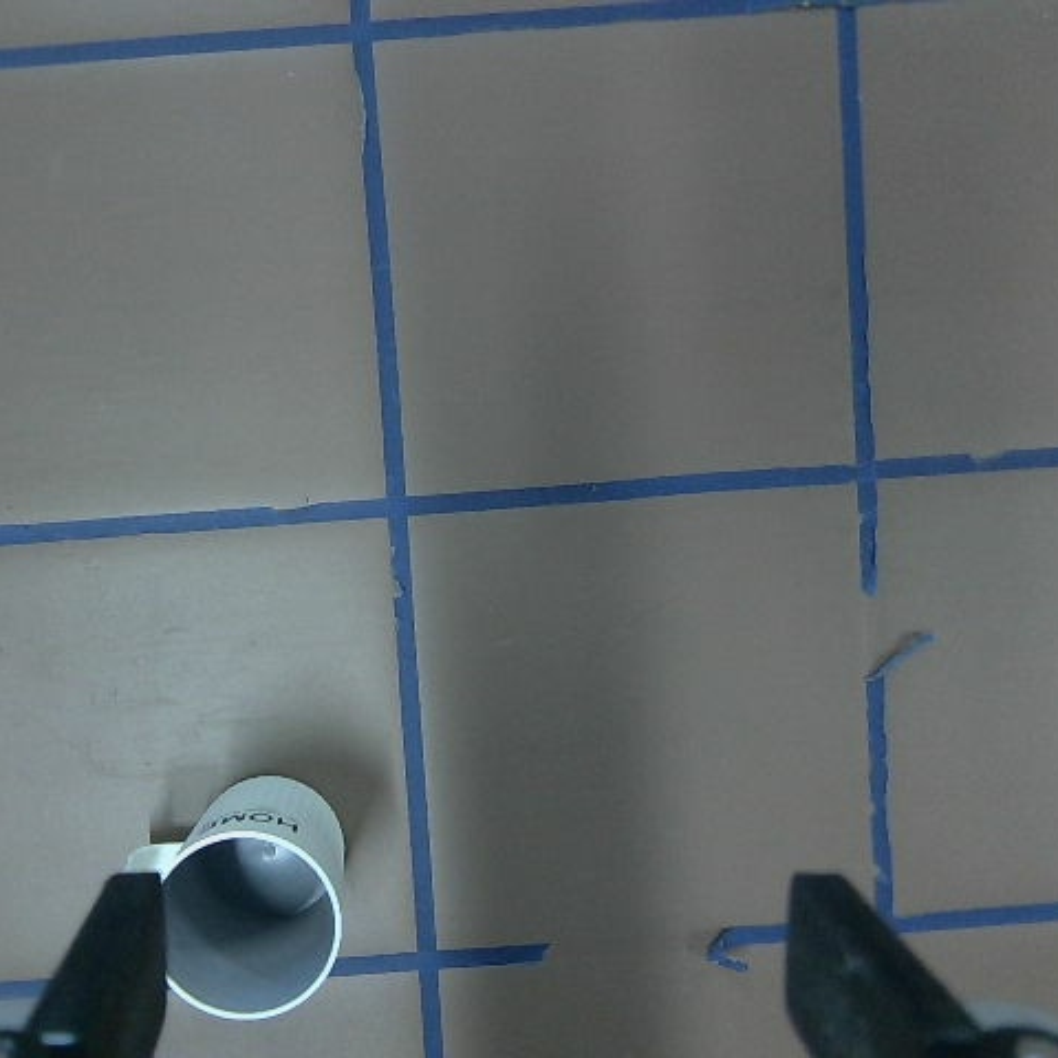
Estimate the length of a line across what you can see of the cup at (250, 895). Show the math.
Physical size ≈ 9.8 cm
Edge pixels: (216, 800), (291, 1007)
Apparent size = sqrt((291 - 216)^2 + (1007 - 800)^2) = 220 px
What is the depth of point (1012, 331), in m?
0.515
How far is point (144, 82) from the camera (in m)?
0.506
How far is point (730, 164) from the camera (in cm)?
51.0
